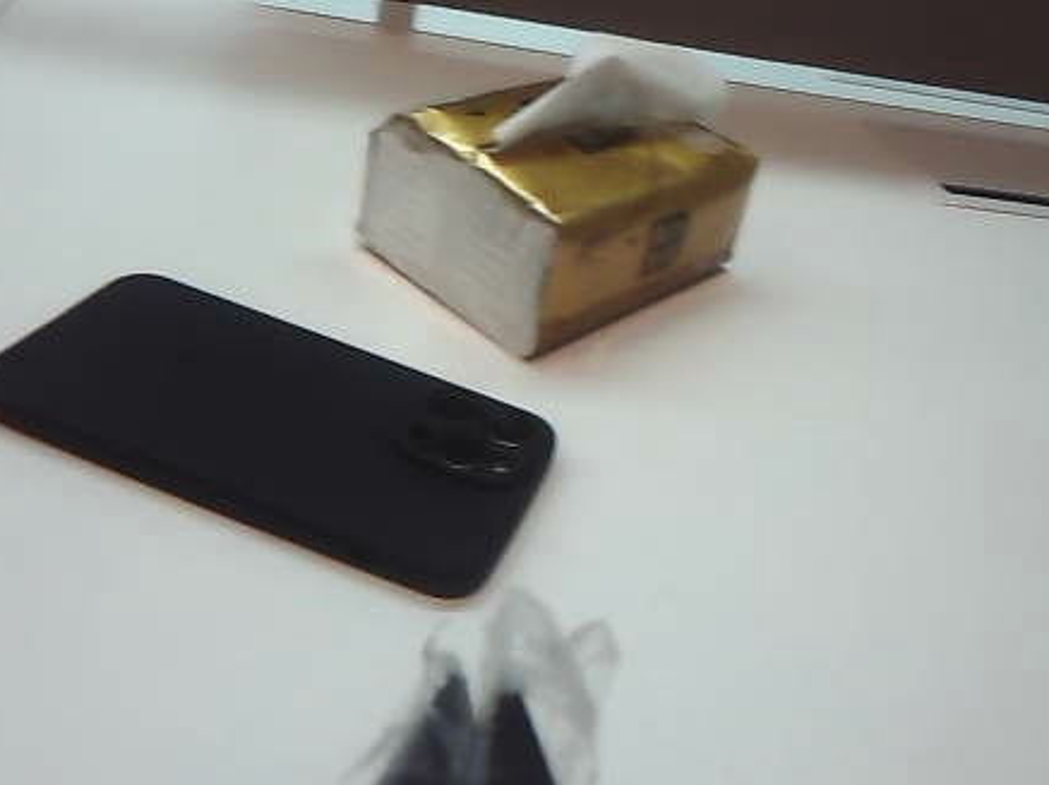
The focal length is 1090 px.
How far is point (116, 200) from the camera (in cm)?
43.3
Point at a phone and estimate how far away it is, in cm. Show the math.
Pixel: (399, 471)
Endpoints: (29, 335), (519, 518)
Span in the image = sqrt((519 - 29)**2 + (518 - 335)**2) = 523 px
Real span ~ 16.2 cm
Depth = focal length * real span / span in the image = 1090 * 16.2 / 523 = 33.8 cm
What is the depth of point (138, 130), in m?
0.487
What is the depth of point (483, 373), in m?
0.386
